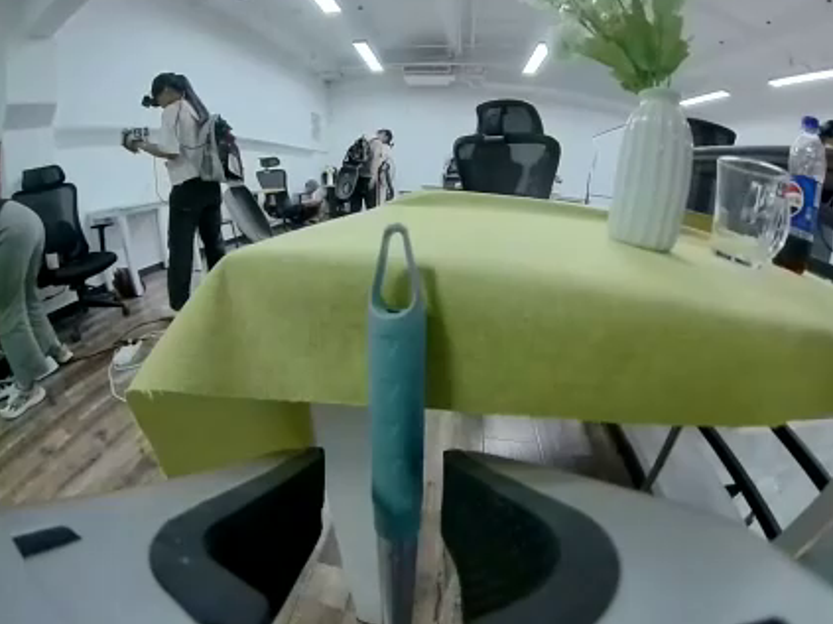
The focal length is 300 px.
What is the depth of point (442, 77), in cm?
462.1
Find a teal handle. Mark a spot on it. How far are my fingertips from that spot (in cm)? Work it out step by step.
Where the fingertips would meet: at (364, 447), depth ≈ 10.7 cm
Teal handle: at (396, 333), depth ≈ 9.5 cm
Ahead = object depth - fingertip depth = 9.5 - 10.7 = -1.2 cm
Right of the fingertips ≈ 1.1 cm
Down from the fingertips ≈ -4.5 cm
Distance = √(ahead² + right² + down²) = √((-1.2)² + 1.1² + (-4.5)²) = 4.8 cm
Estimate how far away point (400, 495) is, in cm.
10.1
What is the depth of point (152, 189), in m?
2.434
